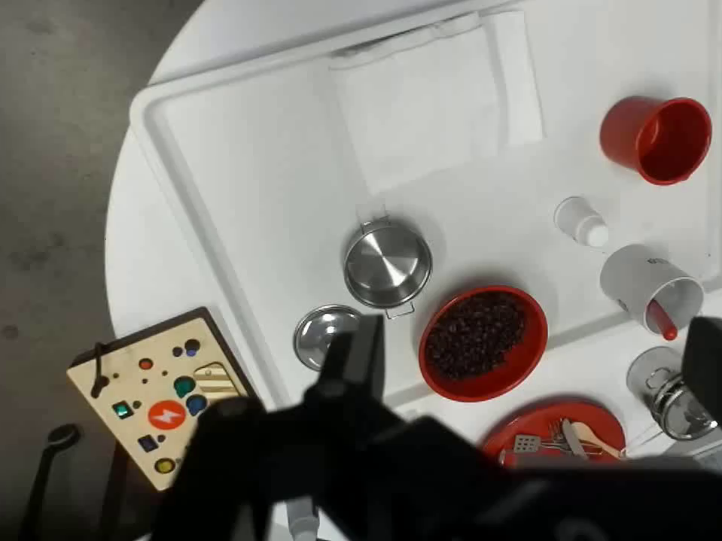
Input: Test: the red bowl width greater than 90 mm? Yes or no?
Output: Yes
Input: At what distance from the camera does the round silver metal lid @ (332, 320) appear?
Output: Around 649 mm.
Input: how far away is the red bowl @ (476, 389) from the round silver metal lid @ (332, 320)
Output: roughly 205 mm
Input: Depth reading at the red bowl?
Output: Maybe 705 mm.
